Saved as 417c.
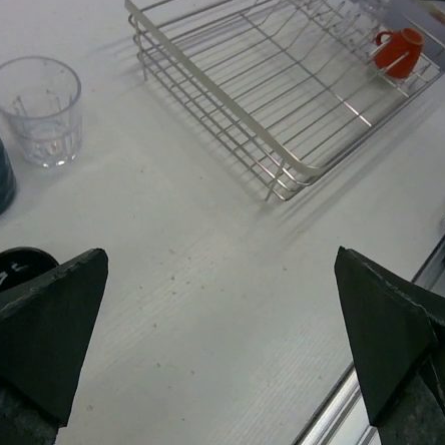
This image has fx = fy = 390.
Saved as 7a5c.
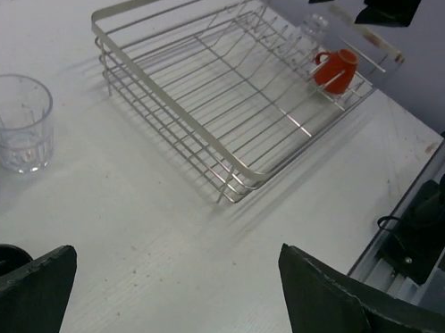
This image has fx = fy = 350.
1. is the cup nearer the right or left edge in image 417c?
Right.
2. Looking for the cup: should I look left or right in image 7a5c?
Right.
